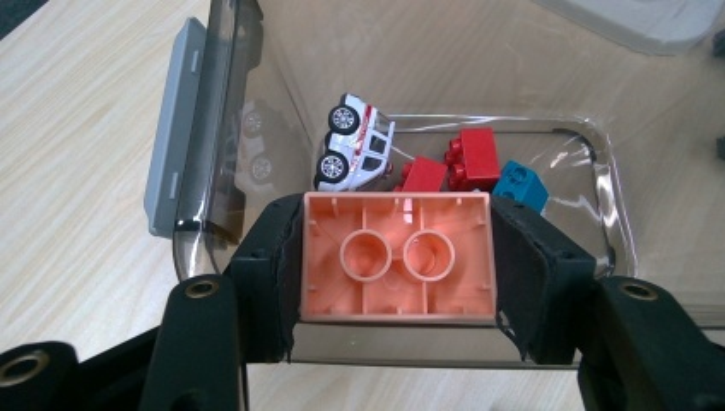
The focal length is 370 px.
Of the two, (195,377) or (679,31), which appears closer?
(195,377)

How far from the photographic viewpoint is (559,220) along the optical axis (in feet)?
0.766

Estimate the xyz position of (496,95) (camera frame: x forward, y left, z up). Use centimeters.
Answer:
(26.3, -9.5, 7.9)

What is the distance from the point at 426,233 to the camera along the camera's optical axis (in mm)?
90

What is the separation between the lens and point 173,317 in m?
0.061

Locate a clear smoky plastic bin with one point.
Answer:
[218,137]

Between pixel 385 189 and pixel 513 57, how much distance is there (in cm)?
14.1

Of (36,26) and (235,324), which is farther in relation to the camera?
(36,26)

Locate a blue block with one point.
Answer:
(522,184)

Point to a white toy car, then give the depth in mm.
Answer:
(354,146), 205 mm

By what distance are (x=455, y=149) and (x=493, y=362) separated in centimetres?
15.4

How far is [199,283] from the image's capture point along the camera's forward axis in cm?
7.1

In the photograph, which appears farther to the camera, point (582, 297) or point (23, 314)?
point (23, 314)

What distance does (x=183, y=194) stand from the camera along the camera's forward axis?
109 mm

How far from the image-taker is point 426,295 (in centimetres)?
9.0

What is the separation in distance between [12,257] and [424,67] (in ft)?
0.995

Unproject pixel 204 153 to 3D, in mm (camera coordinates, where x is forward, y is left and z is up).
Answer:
(114, 49, 16)

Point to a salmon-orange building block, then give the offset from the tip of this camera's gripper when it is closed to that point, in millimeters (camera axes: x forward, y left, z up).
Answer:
(397, 257), offset (-21, 1, -5)

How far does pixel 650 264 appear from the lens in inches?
8.89

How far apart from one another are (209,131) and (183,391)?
88 mm

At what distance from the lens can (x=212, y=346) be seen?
0.055 m
